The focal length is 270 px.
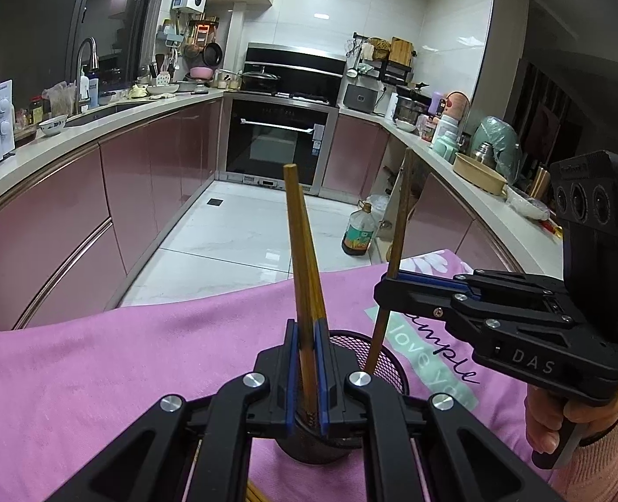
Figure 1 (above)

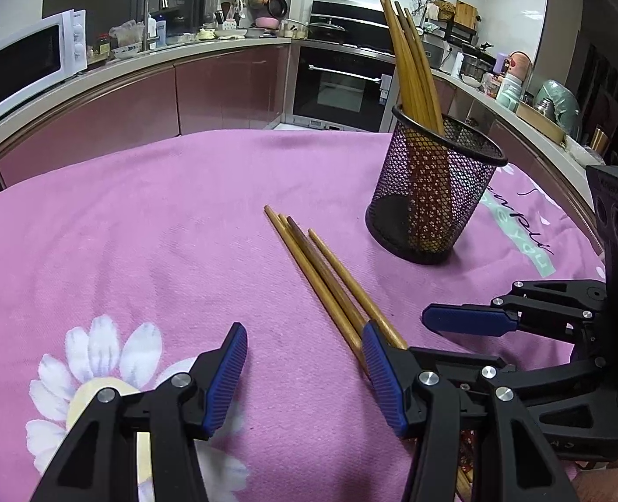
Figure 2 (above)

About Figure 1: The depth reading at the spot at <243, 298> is 30 cm.
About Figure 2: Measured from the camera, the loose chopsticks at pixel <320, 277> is 16 cm away.
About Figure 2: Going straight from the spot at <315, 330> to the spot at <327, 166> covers 18 cm.
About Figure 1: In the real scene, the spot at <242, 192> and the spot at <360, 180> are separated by 97 cm, point to point.
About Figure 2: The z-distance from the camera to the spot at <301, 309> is 15 cm.
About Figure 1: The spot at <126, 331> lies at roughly 22 cm from the camera.
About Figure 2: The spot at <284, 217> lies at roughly 20 cm from the camera.
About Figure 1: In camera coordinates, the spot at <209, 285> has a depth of 126 cm.
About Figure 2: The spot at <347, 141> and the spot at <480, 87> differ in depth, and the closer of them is the spot at <347, 141>.
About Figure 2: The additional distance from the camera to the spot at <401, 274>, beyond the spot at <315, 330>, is 4 cm.
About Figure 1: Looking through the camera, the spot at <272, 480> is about 15 cm away.
